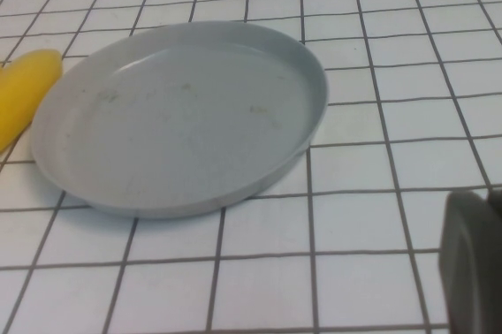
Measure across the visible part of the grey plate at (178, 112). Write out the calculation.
True size ≈ 17.7 cm
Edge pixels: (30, 139), (327, 102)
Size in pixels = √((327 − 30)² + (139 − 102)²) = 299 px
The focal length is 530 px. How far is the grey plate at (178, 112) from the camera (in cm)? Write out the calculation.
Depth = focal length × true size / size in pixels = 530 × 17.7 / 299 = 31.4 cm
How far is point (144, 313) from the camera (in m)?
0.241
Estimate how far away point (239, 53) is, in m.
0.384
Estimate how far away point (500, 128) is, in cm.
31.3
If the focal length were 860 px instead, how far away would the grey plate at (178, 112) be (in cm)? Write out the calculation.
Depth = focal length × true size / size in pixels = 860 × 17.7 / 299 = 50.9 cm
